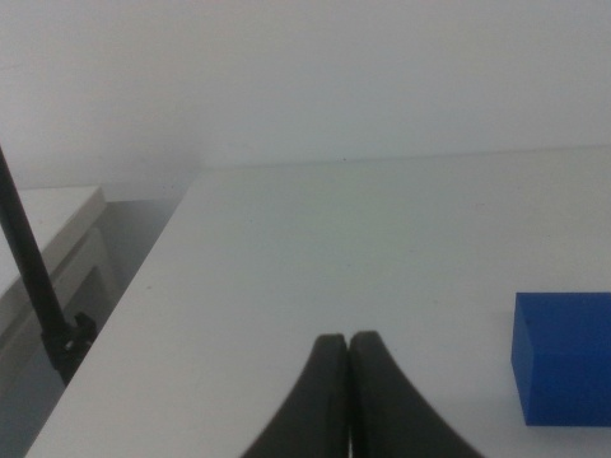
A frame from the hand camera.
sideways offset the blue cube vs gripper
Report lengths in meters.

Should be 0.112 metres to the right.

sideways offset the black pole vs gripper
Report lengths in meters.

Should be 0.222 metres to the left.

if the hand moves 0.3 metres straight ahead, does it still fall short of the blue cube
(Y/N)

N

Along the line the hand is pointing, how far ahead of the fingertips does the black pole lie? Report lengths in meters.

0.306 metres more.

